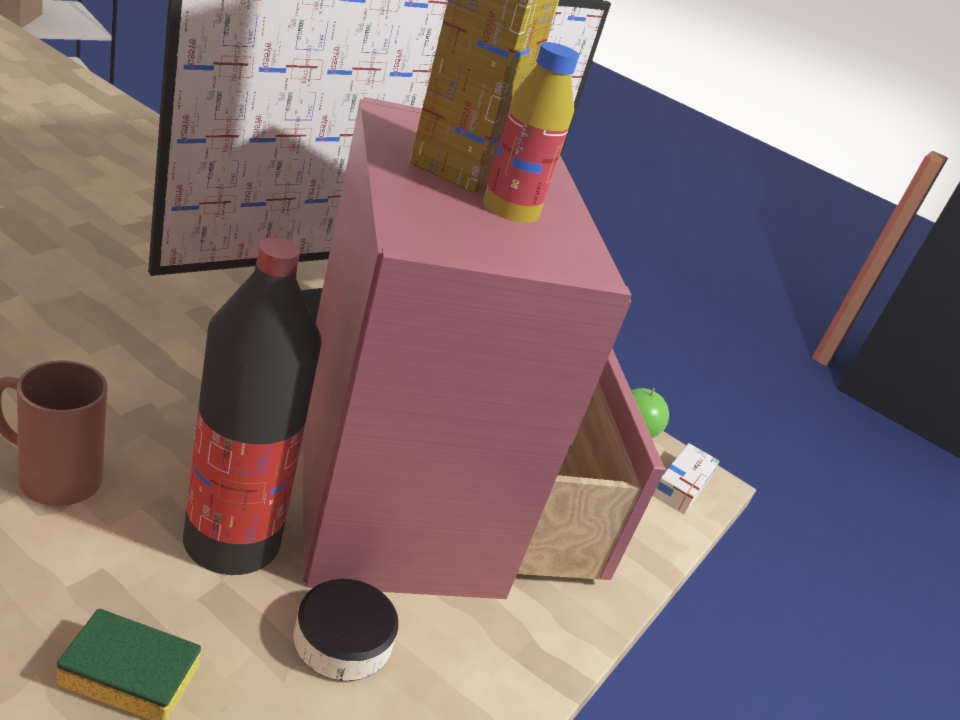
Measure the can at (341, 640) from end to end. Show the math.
Actual size ≈ 8.6 cm
Edge pixels: (330, 678), (360, 581)
Size in pixels = √((360 - 330)² + (678 - 581)²) = 102 px
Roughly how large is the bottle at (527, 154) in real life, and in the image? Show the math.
Actual size ≈ 13.8 cm
Edge pixels: (507, 219), (561, 45)
Size in pixels = √((561 - 507)² + (219 - 45)²) = 182 px
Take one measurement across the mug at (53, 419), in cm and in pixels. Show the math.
Actual size ≈ 12.9 cm
Edge pixels: (53, 361), (53, 505)
Size in pixels = 505 - 361 = 144 px
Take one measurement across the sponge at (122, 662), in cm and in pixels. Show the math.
Actual size ≈ 9.2 cm
Edge pixels: (71, 644), (186, 686)
Size in pixels = √((186 - 71)² + (686 - 644)²) = 122 px
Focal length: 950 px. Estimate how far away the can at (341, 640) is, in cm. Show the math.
Depth = focal length × actual size / size in pixels = 950 × 8.6 / 102 = 80.1 cm
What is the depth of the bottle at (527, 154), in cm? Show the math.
Depth = focal length × actual size / size in pixels = 950 × 13.8 / 182 = 72.0 cm
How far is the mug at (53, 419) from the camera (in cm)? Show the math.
Depth = focal length × actual size / size in pixels = 950 × 12.9 / 144 = 85.1 cm
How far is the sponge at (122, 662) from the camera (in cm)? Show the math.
Depth = focal length × actual size / size in pixels = 950 × 9.2 / 122 = 71.6 cm
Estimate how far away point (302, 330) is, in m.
0.728
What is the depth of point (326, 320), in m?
0.936
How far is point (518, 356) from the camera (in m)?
0.732
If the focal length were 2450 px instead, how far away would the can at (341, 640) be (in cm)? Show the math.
Depth = focal length × actual size / size in pixels = 2450 × 8.6 / 102 = 206.6 cm
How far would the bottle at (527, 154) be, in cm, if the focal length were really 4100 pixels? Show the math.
Depth = focal length × actual size / size in pixels = 4100 × 13.8 / 182 = 310.9 cm
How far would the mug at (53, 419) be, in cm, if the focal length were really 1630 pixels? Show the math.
Depth = focal length × actual size / size in pixels = 1630 × 12.9 / 144 = 146.0 cm
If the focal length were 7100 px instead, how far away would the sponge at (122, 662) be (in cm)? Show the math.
Depth = focal length × actual size / size in pixels = 7100 × 9.2 / 122 = 535.4 cm
